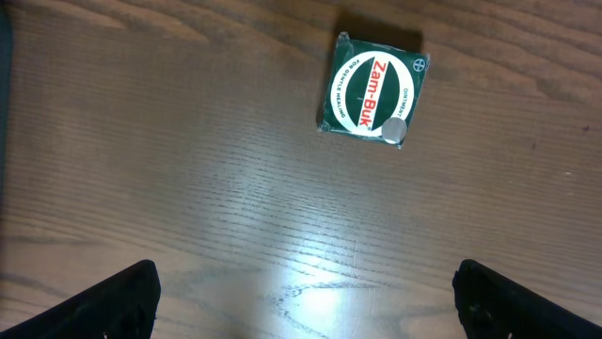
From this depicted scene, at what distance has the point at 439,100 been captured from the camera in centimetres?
22.7

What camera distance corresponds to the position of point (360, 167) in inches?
9.58

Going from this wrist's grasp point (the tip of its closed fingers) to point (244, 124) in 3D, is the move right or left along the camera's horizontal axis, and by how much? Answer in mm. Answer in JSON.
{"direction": "left", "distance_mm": 46}

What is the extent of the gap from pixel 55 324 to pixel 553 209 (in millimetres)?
318

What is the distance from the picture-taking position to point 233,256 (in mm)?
269

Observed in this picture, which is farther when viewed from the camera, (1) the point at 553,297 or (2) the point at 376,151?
(1) the point at 553,297

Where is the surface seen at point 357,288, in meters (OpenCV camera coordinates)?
(0.048, 0.107, 0.275)

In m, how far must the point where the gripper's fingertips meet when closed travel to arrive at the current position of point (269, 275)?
0.191

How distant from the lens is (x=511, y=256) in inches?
10.34

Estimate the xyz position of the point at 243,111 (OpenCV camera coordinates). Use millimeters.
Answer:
(-47, -45, 233)

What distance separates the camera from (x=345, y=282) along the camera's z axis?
0.274 metres

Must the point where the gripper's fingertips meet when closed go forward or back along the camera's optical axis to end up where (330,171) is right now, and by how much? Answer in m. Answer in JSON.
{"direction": "forward", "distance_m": 0.150}

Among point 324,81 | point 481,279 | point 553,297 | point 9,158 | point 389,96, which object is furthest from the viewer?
point 553,297

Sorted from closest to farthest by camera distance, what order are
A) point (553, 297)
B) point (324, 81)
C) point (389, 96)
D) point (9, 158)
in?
point (389, 96), point (324, 81), point (9, 158), point (553, 297)

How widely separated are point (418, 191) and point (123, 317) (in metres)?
0.219

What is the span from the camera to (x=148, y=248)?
10.58 inches

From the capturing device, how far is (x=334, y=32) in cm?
21.5

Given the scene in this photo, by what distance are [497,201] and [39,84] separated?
371 millimetres

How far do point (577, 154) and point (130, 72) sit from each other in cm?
34.9

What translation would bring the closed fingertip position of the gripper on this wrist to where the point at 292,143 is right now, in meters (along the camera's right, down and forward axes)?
(-0.009, -0.055, 0.144)

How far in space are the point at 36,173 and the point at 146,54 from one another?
14.1cm

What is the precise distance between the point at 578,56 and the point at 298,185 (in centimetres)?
22.3

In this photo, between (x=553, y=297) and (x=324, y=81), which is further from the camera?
(x=553, y=297)

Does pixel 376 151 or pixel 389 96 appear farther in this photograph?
pixel 376 151

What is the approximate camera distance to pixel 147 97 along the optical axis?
231 mm

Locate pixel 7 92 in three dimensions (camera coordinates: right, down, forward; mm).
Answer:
(-227, -59, 231)

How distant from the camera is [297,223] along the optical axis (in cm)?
25.9
